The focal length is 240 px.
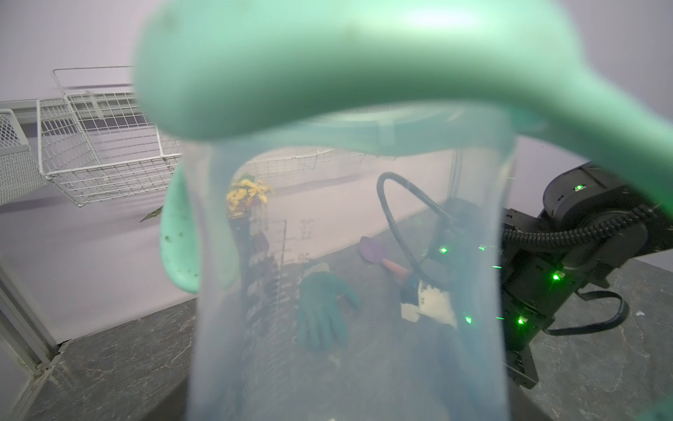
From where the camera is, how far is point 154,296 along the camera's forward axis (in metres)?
0.518

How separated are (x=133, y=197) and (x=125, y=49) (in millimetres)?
240

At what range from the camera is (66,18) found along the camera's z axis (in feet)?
1.177

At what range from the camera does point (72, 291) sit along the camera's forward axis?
45.5cm

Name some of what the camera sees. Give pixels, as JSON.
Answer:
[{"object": "glove", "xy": [320, 314]}]

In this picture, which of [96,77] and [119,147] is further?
[119,147]

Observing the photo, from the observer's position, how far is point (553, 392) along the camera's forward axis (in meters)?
0.313

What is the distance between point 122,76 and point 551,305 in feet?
2.173

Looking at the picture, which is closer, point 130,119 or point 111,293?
point 130,119

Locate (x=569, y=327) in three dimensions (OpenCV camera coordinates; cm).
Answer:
(38.2, 18.6, 39.2)

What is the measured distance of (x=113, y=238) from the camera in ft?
1.511

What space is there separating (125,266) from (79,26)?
15.52 inches

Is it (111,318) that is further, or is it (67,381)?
(111,318)

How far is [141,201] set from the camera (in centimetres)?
46.4

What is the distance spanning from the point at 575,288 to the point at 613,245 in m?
0.046

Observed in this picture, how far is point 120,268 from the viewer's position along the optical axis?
18.84 inches

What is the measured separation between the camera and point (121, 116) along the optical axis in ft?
1.364

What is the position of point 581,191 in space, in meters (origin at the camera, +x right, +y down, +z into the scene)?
(0.190, -0.012, 0.185)
